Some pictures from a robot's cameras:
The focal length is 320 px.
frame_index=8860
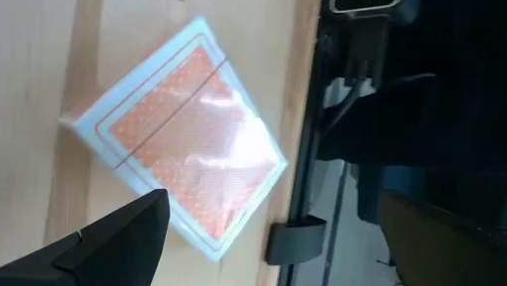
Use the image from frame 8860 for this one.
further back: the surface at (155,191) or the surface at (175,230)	the surface at (175,230)
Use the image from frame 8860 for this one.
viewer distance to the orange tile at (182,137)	13.7 cm
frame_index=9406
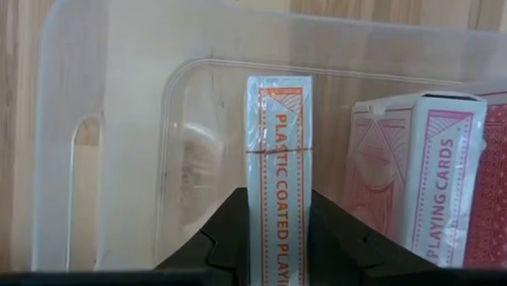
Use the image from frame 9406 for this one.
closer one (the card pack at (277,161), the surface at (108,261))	the card pack at (277,161)
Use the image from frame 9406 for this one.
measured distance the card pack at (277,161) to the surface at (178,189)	8.9 cm
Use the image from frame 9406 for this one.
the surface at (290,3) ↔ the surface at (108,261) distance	16.5 cm
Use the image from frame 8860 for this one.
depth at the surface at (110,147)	11.8 cm
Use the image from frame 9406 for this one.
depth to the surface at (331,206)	8.6 cm
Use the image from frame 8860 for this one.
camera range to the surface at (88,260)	5.9 cm
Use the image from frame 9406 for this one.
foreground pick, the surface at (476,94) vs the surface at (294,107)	the surface at (294,107)
